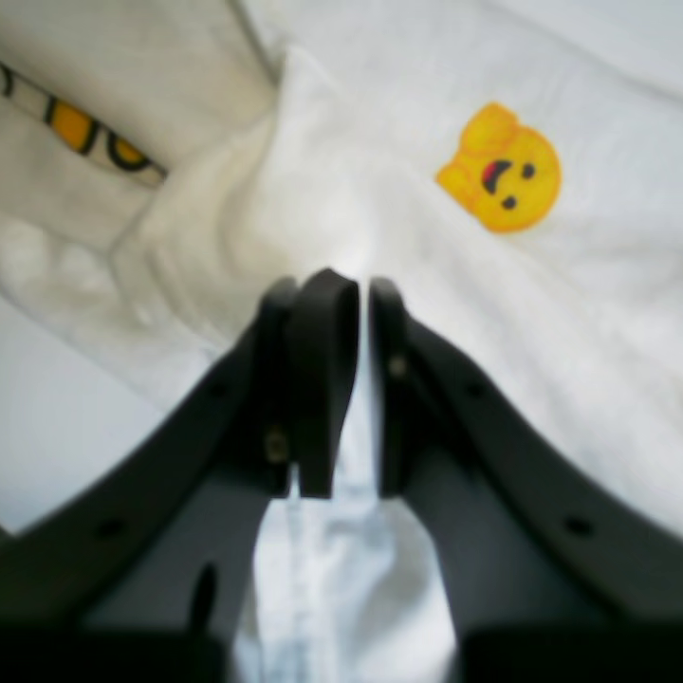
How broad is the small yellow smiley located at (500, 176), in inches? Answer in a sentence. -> Side to side, the width of the small yellow smiley located at (500, 176) is about 1.3 in.
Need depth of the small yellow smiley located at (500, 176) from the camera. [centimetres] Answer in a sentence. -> In this image, the depth of the small yellow smiley located at (500, 176) is roughly 15.6 cm.
